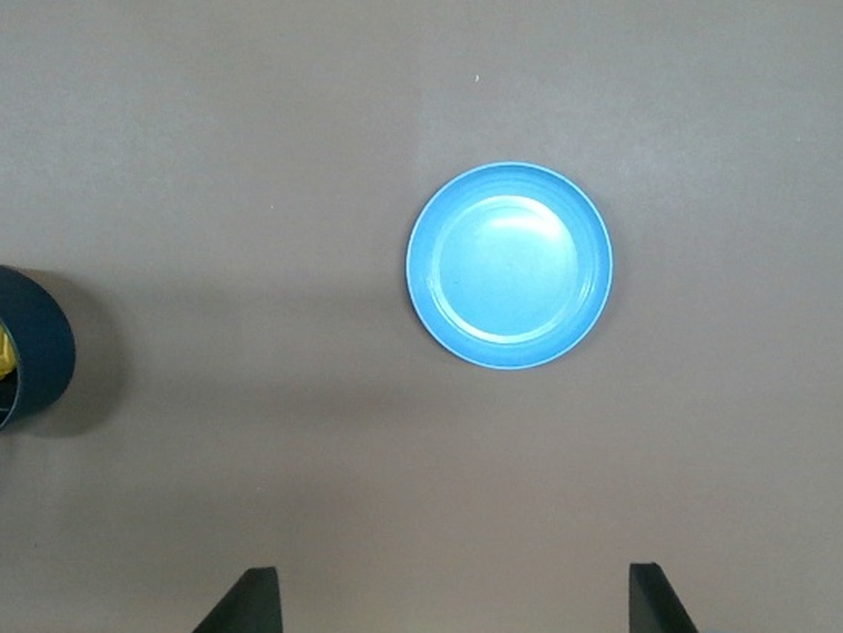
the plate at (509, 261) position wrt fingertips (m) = right by 0.030, up by 0.106, forward by 0.430
